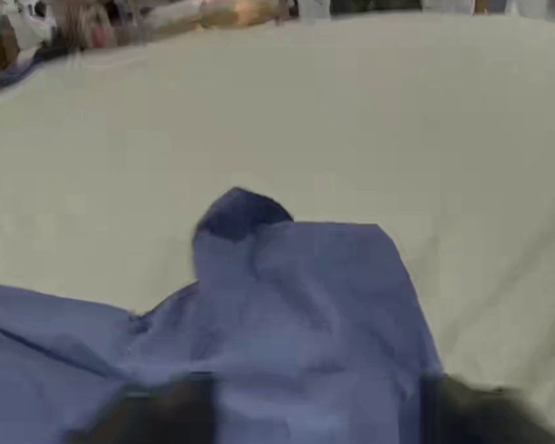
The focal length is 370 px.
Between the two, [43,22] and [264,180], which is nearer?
[264,180]

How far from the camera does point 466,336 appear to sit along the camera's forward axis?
0.205m

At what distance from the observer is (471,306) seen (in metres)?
0.219

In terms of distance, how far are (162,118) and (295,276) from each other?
0.418 m

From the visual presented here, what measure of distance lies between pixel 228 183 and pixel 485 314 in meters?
0.260

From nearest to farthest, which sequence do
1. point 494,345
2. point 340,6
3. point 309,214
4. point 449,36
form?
point 494,345
point 309,214
point 449,36
point 340,6

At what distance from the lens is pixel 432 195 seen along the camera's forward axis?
300mm

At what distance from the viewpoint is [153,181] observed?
39.4cm

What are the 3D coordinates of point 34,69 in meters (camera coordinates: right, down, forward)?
(-0.834, -0.503, 1.019)

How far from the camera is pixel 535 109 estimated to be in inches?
14.58

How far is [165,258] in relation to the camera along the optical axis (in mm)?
307

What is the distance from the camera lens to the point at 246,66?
0.605 meters

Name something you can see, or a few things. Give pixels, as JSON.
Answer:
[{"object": "shirt", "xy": [298, 325]}]

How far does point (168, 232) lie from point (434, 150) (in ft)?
0.885

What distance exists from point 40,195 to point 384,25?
0.703 m

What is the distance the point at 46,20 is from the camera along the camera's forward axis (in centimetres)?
299.7

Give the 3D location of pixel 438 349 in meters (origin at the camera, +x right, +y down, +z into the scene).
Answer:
(0.098, 0.080, 0.205)

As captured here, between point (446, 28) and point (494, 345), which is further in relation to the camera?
point (446, 28)
